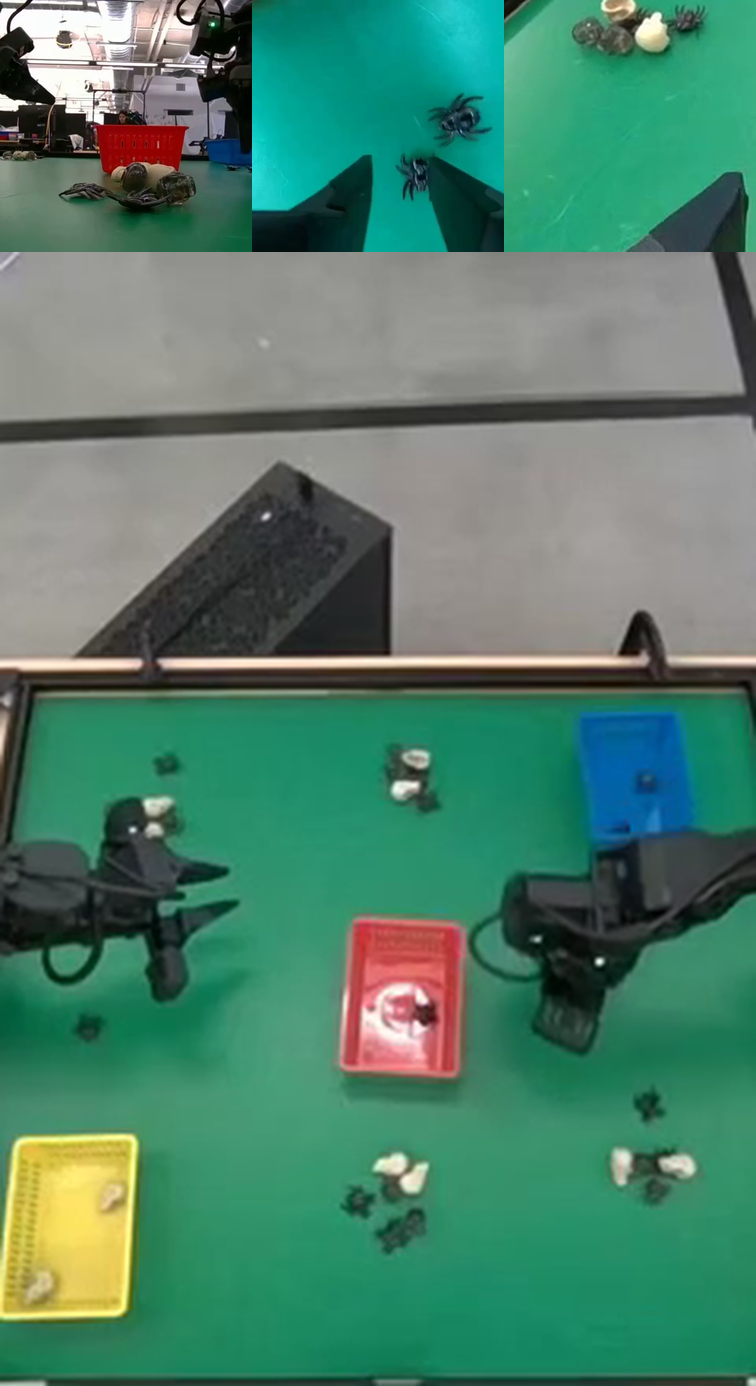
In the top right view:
What's the z-distance of the surface at (679, 104) from the camera? Round it. Answer in a sentence. -> As far as I can tell, the surface at (679, 104) is 0.29 m from the camera.
Give me the direct distance from the surface at (661, 126) to the surface at (555, 89). Round it. Answer in a sentence. -> The Euclidean distance from the surface at (661, 126) to the surface at (555, 89) measures 0.08 m.
How far is the surface at (679, 104) from the surface at (536, 133)? Round it. Answer in a sentence. -> The Euclidean distance from the surface at (679, 104) to the surface at (536, 133) measures 0.08 m.
Tell me how far into the scene the surface at (697, 38) sits, measured from the camera. Round it. Answer in a sentence. -> The depth of the surface at (697, 38) is 0.33 m.
quick q: the surface at (580, 202) farther from cam than the surface at (555, 89)? (Y/N) -> N
At what distance from the camera does the surface at (601, 32) appear? Round it. Answer in a sentence. -> The surface at (601, 32) lies at roughly 0.35 m from the camera.
Compute the depth of the surface at (536, 133) in camera coordinates. Round it. Answer in a sentence. -> The scene depth at the surface at (536, 133) is 0.30 m.
